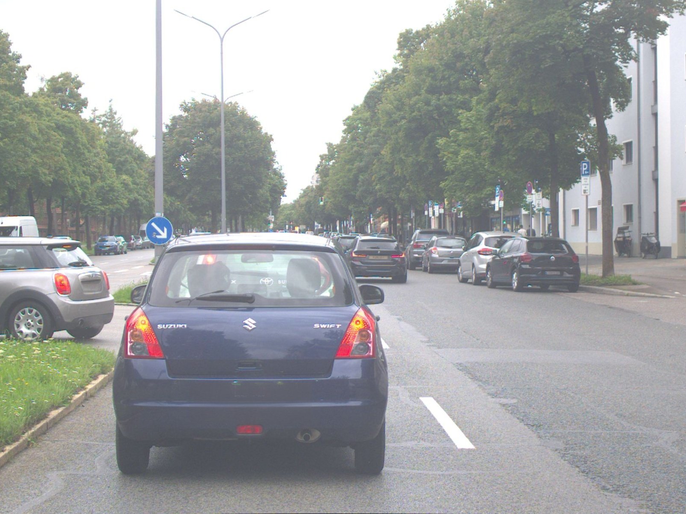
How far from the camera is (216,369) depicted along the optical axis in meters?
8.61

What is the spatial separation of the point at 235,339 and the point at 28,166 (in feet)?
233

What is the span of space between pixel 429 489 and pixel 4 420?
296 cm

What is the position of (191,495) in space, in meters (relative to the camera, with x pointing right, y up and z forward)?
(-0.87, -1.37, 8.47)

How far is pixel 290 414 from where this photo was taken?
8.60 metres

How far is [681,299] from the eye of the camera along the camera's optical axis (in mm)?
33969

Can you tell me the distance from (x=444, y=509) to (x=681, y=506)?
1.36 m

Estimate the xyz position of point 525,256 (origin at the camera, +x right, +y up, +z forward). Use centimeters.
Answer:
(474, 0, 3809)

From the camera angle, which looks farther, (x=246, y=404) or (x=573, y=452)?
(x=573, y=452)

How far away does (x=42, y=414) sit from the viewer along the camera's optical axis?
418 inches

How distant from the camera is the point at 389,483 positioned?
888 centimetres

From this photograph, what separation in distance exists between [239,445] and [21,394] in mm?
2663

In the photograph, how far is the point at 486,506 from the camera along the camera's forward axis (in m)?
8.31

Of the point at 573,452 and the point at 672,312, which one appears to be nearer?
the point at 573,452

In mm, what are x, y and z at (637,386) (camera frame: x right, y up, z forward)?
(3013, -1313, 15083)

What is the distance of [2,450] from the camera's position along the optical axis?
913 centimetres

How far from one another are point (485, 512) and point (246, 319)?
1829 millimetres

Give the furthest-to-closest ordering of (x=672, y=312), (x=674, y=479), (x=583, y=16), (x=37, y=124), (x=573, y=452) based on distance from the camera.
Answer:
(x=37, y=124) → (x=583, y=16) → (x=672, y=312) → (x=573, y=452) → (x=674, y=479)

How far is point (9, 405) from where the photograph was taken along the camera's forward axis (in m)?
10.2

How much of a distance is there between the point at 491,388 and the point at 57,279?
6673 mm

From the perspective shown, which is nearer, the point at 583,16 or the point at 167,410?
the point at 167,410

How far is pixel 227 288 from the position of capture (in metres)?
8.68

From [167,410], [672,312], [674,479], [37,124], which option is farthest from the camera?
[37,124]
